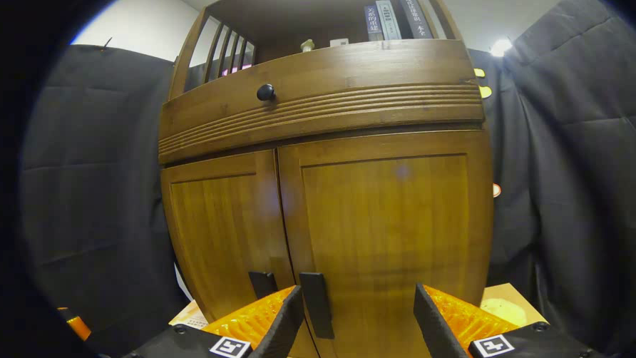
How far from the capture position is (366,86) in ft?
0.857

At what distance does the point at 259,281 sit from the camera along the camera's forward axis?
312 mm

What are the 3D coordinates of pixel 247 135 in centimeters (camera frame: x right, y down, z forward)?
(-10.5, -7.1, 31.9)

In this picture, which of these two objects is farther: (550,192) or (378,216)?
(550,192)

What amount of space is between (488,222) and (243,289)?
15.89 inches

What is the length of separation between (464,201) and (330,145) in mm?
185

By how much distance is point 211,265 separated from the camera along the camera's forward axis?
1.201 feet

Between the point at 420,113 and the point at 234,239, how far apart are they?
1.116 feet

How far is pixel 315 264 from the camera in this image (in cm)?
30.3

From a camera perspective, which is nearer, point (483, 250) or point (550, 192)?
point (483, 250)

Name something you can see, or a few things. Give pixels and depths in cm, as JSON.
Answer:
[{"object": "shoe cabinet", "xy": [329, 217], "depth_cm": 29.2}, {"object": "knobbed drawer", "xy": [320, 98], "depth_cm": 28.2}]

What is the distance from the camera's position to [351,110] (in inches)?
10.73

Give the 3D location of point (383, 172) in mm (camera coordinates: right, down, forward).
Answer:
(79, -10, 267)

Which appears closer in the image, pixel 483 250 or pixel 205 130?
pixel 483 250

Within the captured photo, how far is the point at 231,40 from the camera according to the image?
24.94 inches

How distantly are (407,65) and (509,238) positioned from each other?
1007 millimetres

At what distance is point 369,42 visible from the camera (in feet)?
0.847

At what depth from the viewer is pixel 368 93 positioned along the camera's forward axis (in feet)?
0.862
